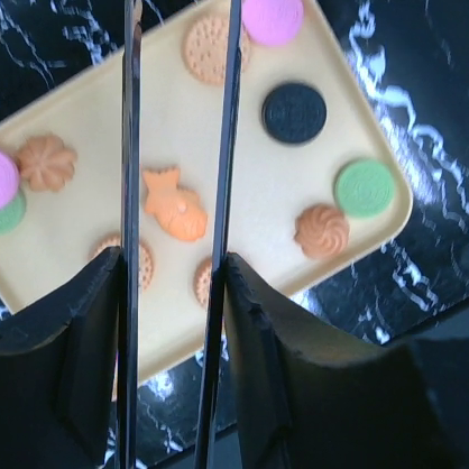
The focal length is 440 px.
If this photo is mirrored horizontally, which side of the pink disc at (272, 11) will the orange fish-shaped cookie at (174, 205) be on, right or left? -> right
If the items were listed from top to bottom as they appear in the image, would the black round cookie at (294, 109) come after the pink disc at (272, 11)? -> yes
Starting a slow downward pan at the top of the picture, which would a viewer see before the other: the black round cookie at (294, 109) or the pink disc at (272, 11)? -> the pink disc
If the arm carries something sideways from the orange fish-shaped cookie at (174, 205) to the pink disc at (272, 11), which direction does it move across the picture, right or left? -> right
